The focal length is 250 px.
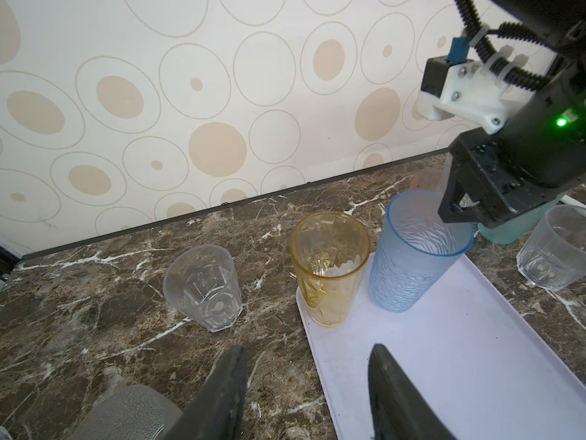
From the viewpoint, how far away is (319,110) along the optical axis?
478mm

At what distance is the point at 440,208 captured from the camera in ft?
0.840

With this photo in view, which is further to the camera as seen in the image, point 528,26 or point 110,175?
point 110,175

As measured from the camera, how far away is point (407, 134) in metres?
0.563

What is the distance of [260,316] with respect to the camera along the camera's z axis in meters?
0.358

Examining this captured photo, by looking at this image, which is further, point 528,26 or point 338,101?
point 338,101

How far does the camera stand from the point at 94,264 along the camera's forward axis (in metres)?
0.452

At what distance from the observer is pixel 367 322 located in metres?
0.331

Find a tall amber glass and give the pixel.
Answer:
(328, 267)

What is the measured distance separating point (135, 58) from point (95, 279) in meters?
0.331

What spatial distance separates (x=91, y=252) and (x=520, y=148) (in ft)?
2.014

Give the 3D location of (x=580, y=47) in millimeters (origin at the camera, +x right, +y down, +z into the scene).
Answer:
(154, -86, 123)

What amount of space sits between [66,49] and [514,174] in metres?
0.516

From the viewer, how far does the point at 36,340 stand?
0.373 metres

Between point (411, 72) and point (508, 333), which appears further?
point (411, 72)

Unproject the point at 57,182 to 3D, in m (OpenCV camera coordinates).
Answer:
(-0.400, -0.060, 0.443)

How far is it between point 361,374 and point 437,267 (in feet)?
0.507

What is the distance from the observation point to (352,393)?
0.281 meters
